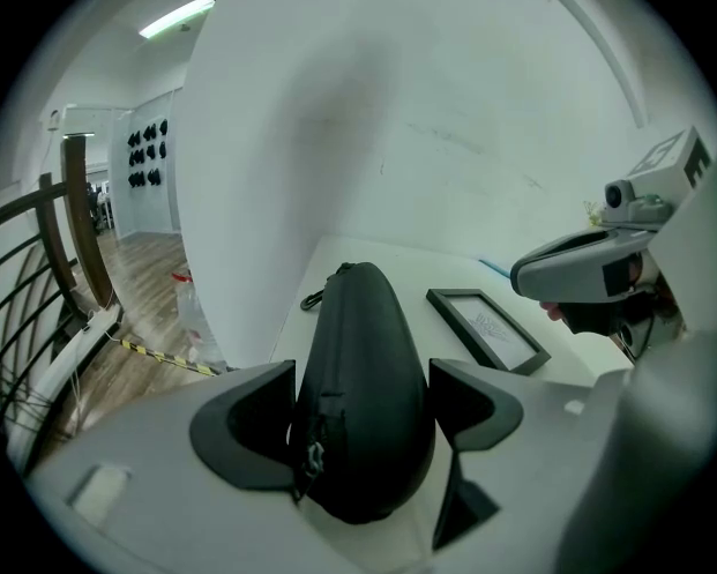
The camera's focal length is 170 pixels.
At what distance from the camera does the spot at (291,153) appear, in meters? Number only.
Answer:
0.299
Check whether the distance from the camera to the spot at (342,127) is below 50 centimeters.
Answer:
Yes.
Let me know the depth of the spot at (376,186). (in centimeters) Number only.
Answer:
35.0
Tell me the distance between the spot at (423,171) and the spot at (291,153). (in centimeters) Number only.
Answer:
29.0
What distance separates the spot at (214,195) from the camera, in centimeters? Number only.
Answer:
32.2
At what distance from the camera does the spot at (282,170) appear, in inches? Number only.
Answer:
12.5
